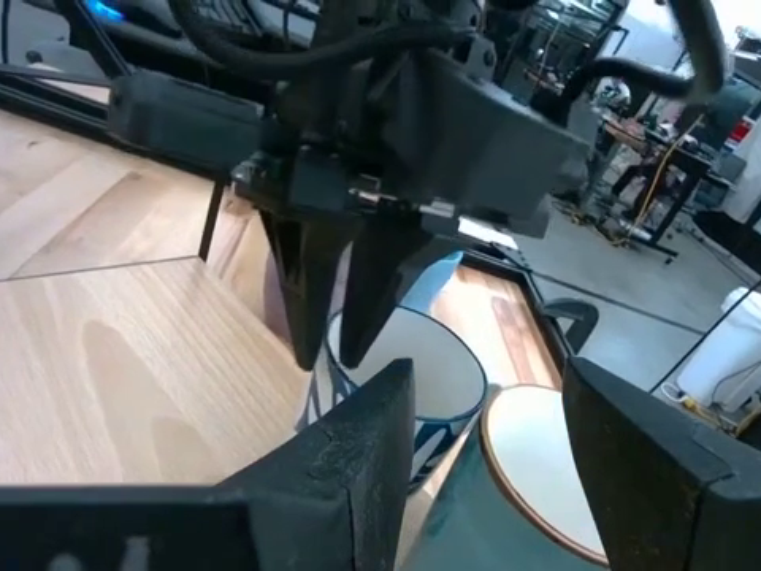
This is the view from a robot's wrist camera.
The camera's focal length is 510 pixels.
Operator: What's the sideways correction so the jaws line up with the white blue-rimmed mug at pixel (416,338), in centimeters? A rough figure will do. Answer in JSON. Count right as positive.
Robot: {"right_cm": -3}
